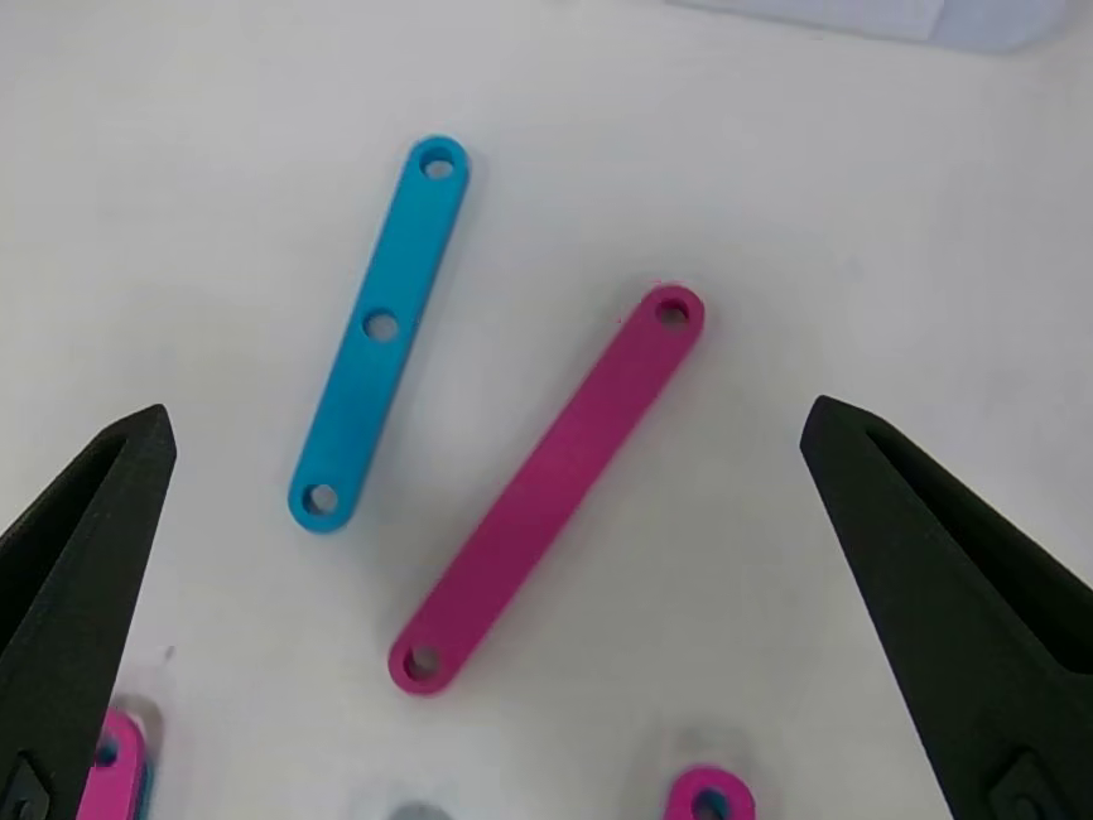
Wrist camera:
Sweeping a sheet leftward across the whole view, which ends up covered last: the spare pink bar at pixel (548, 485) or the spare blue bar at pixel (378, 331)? the spare blue bar
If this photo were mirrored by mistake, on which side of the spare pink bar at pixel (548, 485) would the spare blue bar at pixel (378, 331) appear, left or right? right
